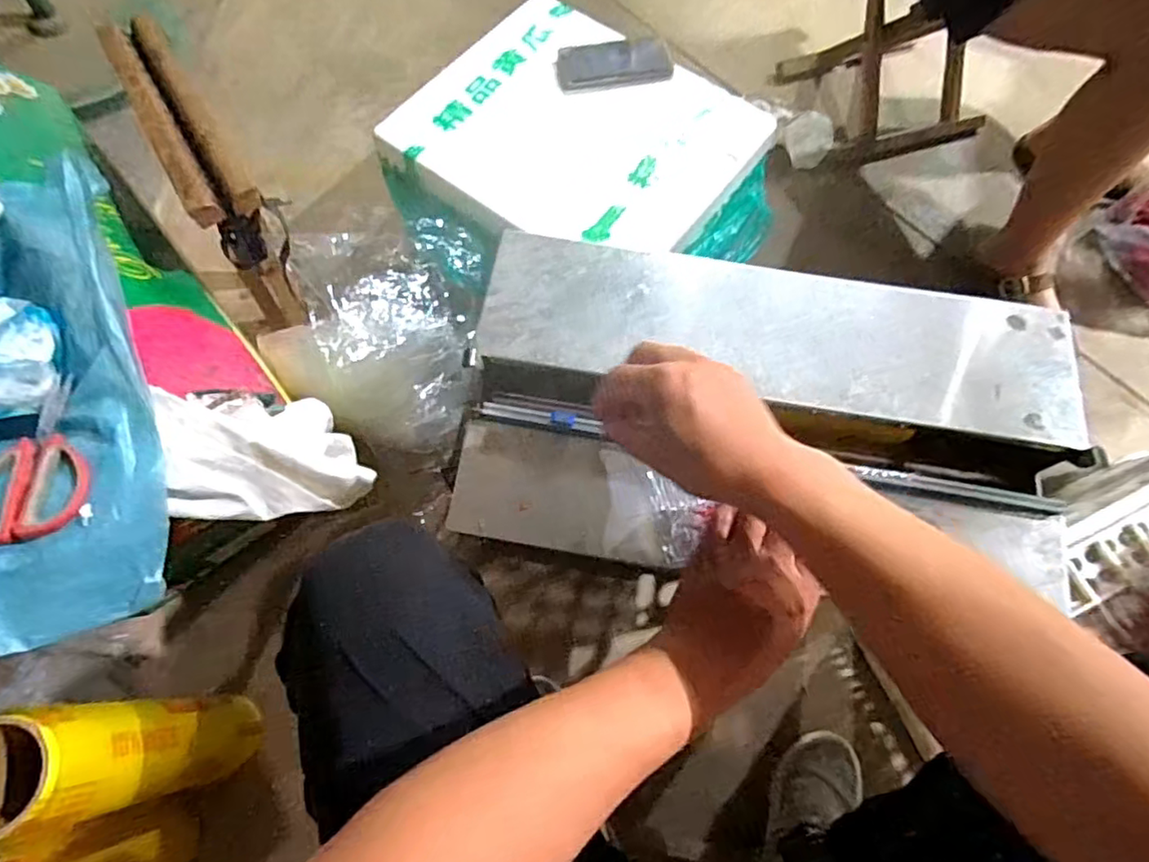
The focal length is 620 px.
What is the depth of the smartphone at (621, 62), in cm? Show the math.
Opposite edges: (555, 73), (671, 58)
Actual size across the line of sight ≈ 17.0 cm
Apparent size = √((671 - 555)² + (73 - 58)²) = 117 px
Depth = focal length · actual size / apparent size = 620 · 17.0 / 117 = 90.1 cm
